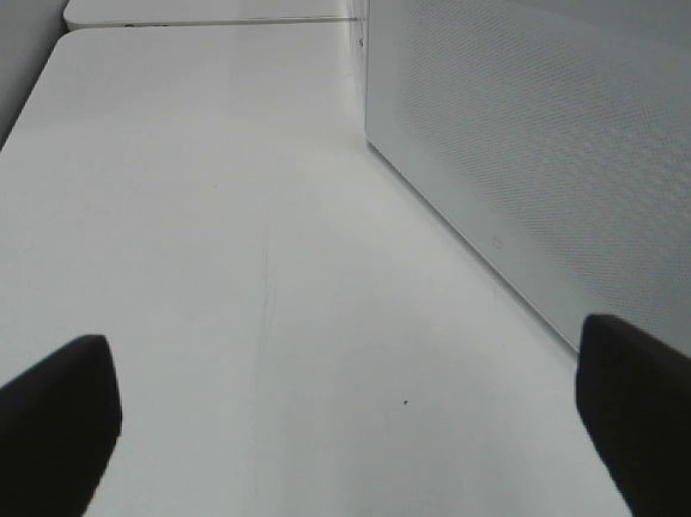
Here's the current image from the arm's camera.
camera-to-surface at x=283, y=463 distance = 36.4 cm
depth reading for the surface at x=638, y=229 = 30.5 cm
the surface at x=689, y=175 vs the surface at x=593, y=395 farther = the surface at x=689, y=175
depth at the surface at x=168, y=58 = 64.0 cm
